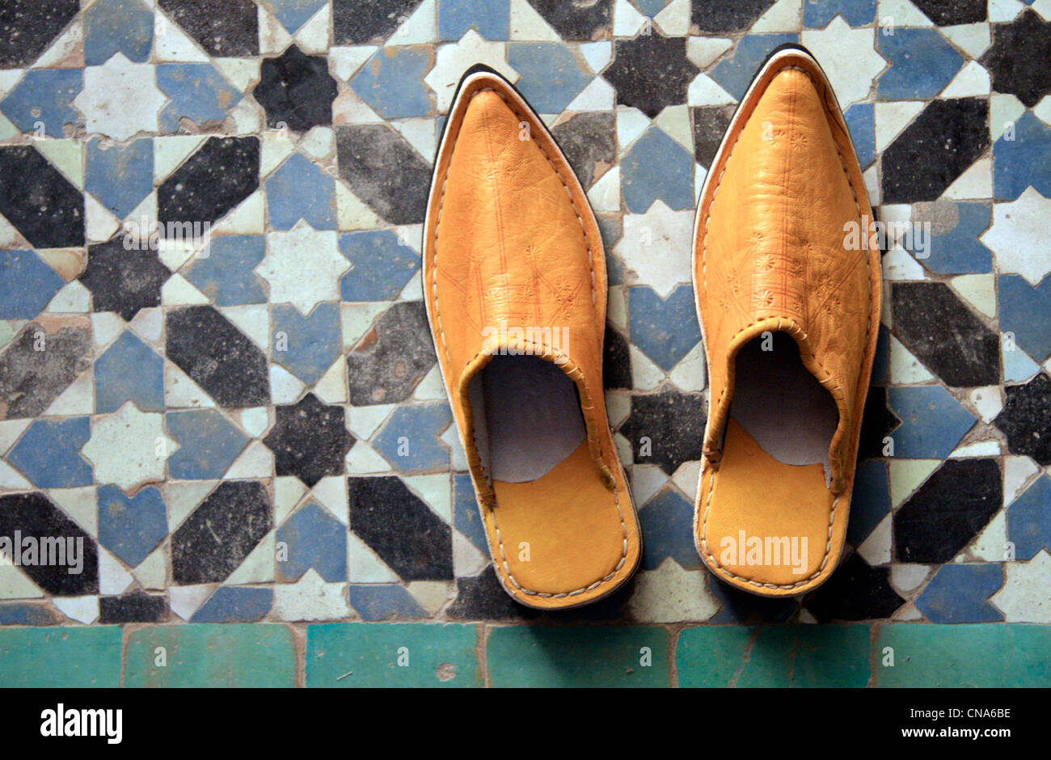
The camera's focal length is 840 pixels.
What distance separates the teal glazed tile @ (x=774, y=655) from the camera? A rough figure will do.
about 44 cm
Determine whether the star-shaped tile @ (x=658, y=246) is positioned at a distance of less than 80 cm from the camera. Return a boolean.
true
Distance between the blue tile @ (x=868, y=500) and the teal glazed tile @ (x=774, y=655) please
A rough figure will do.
about 9 cm
